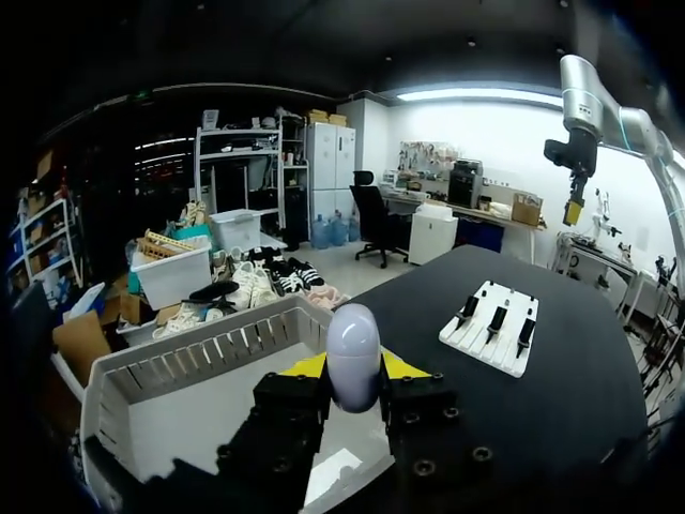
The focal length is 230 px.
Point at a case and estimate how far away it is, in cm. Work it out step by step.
Location: (352, 347)
Endpoints: (326, 358), (381, 358)
Span in pixels = 381 - 326 = 55 px
True span ≈ 2.4 cm
Depth = focal length × true span / span in pixels = 230 × 2.4 / 55 = 10.0 cm
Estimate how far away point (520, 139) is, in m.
2.123
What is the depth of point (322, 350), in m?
0.291
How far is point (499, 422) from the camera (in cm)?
18.5
